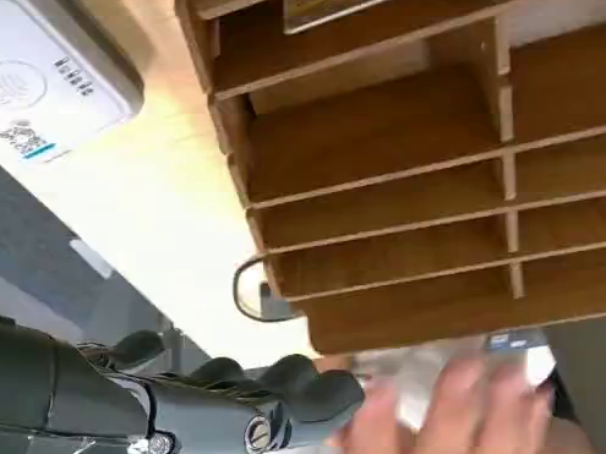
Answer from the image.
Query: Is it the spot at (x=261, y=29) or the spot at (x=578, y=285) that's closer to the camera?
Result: The spot at (x=261, y=29).
